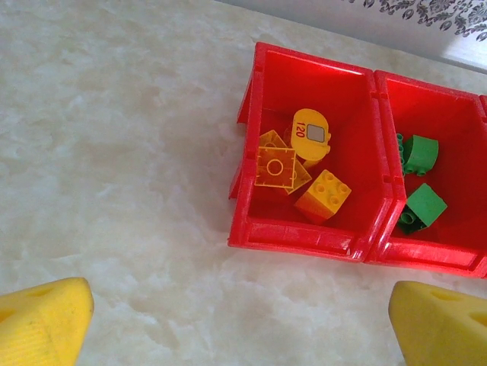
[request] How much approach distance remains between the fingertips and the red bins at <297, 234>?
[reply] 13.5 centimeters
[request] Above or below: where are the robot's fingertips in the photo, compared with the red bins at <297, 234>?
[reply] Below
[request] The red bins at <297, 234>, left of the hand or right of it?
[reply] Right
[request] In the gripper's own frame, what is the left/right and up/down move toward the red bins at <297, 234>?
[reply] Right: 4.6 centimeters and down: 7.3 centimeters
